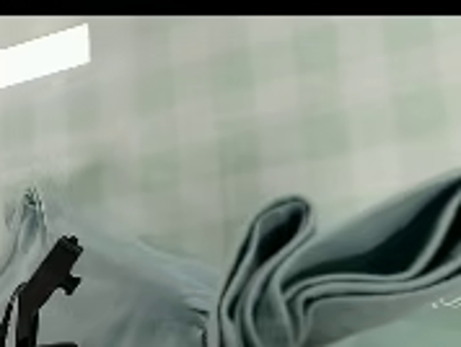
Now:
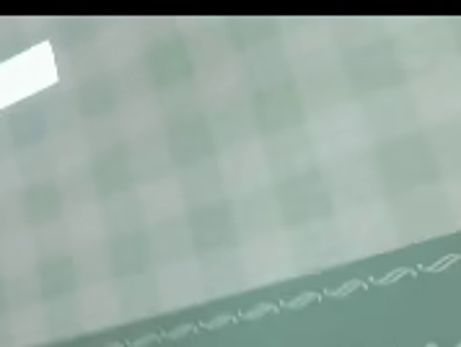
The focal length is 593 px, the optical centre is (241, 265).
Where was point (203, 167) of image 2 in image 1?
[330, 151]
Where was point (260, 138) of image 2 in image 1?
[394, 133]
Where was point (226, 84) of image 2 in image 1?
[366, 77]
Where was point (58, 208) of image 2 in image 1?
[170, 168]
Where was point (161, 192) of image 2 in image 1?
[283, 170]
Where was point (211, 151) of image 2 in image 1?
[341, 138]
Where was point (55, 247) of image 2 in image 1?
[161, 205]
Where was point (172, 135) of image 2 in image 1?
[302, 117]
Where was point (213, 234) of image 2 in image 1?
[331, 218]
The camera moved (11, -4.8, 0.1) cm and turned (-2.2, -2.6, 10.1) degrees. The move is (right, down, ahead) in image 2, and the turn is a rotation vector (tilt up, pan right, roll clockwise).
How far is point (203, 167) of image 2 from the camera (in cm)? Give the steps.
Same point in image 1: (330, 151)
Lens distortion: small
With the camera's turn undone = (330, 151) rotated by (2.2, 2.6, -10.1) degrees = (335, 110)
Parallax in x = 335 - 203 = 132 px
Pixels from centre = 335 - 241 = 94 px
Depth = (focal length * move right - pixels from centre * move ahead) / parallax = (593 * 11 - 94 * 0.1) / 132 = (6523 - 9.4) / 132 = 6513.6 / 132 = 49.3 cm
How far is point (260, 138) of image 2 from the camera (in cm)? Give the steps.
Same point in image 1: (394, 133)
Lens distortion: small
With the camera's turn undone = (394, 133) rotated by (2.2, 2.6, -10.1) degrees = (396, 79)
Parallax in x = 396 - 260 = 136 px
Pixels from centre = 396 - 241 = 155 px
Depth = (focal length * move right - pixels from centre * move ahead) / parallax = (593 * 11 - 155 * 0.1) / 136 = (6523 - 15.5) / 136 = 6507.5 / 136 = 47.8 cm
